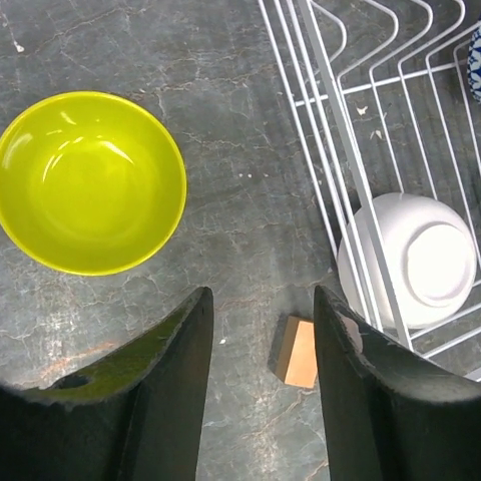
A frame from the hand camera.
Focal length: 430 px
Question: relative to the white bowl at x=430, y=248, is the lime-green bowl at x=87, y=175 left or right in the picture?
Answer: left

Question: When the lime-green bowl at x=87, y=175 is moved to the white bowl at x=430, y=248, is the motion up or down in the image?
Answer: down

